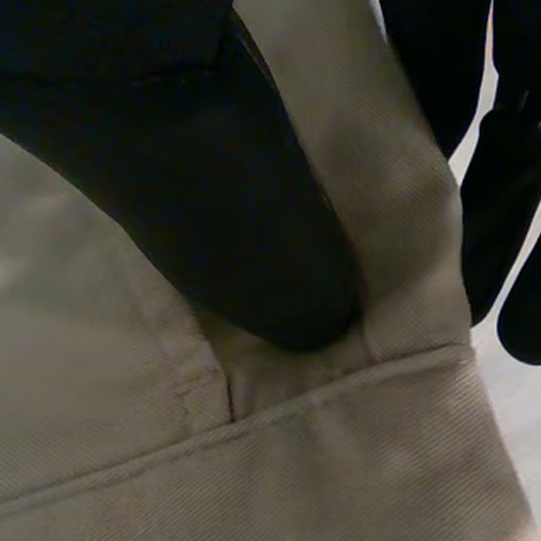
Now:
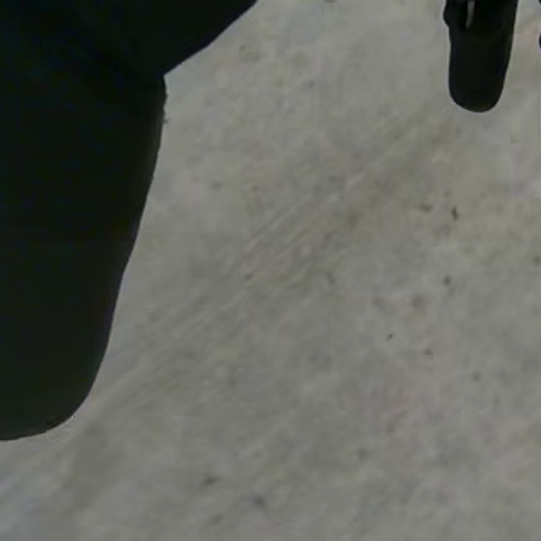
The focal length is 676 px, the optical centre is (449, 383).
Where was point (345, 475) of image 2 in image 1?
out of view
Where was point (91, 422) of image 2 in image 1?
out of view
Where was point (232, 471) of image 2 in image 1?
out of view
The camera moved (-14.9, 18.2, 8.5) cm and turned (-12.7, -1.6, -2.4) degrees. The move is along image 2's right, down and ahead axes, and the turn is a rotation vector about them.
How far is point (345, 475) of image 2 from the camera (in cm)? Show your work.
Match in image 1: out of view, so can't triangulate
Depth by eye ~ 48.6 cm
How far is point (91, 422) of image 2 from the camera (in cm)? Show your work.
Match in image 1: out of view, so can't triangulate
Depth by eye ~ 48.1 cm
